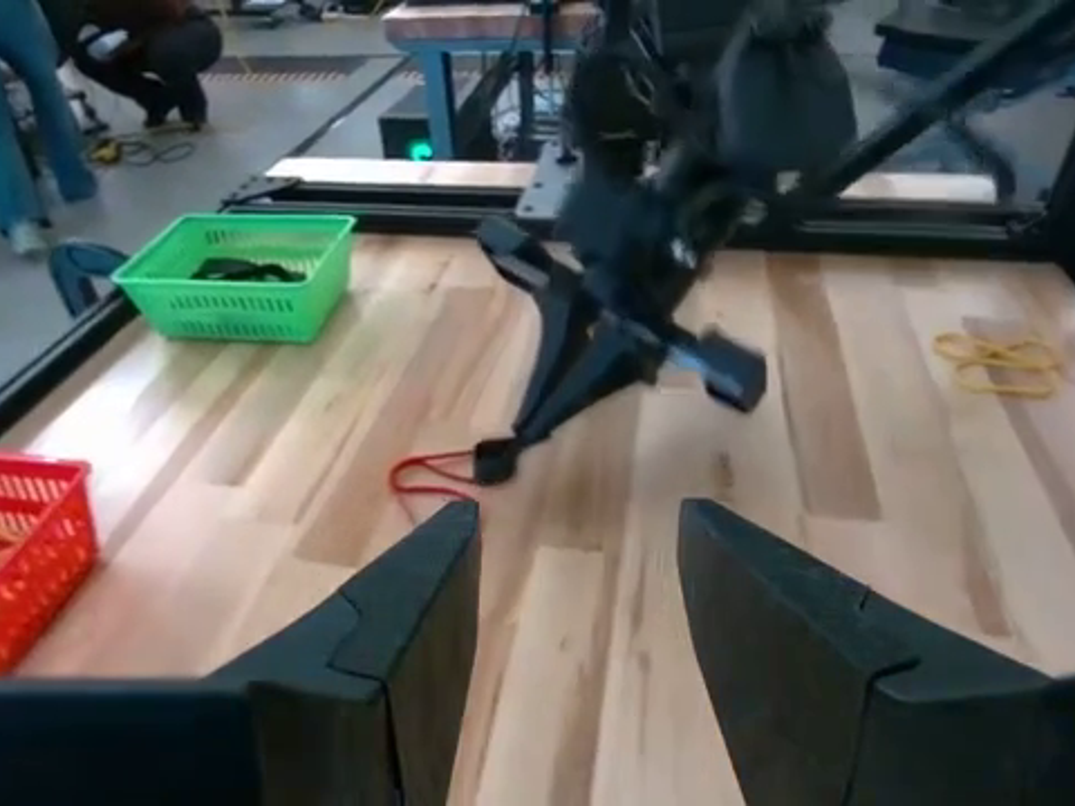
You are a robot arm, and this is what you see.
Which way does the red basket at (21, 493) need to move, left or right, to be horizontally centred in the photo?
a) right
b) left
a
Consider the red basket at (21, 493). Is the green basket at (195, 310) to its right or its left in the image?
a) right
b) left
a
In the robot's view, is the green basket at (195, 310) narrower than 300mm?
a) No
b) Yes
b
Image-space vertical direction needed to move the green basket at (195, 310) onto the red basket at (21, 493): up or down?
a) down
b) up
a
